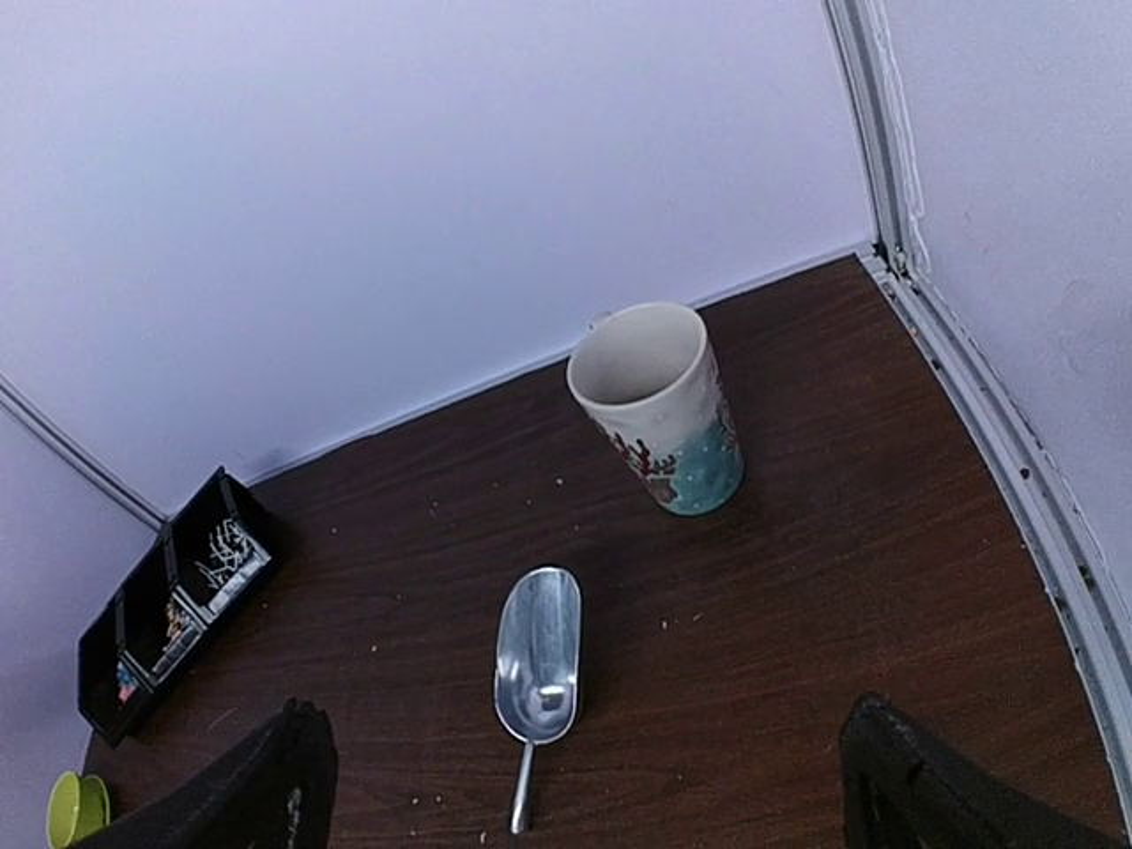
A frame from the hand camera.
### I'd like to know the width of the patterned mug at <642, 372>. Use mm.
Looks like 79 mm.

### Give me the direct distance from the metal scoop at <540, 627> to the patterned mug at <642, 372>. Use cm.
Looks like 18.7 cm.

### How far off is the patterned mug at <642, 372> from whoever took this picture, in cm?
Close to 41.6 cm.

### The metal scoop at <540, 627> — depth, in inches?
Somewhere near 14.9 in.

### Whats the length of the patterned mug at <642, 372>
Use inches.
Looks like 5.9 in.

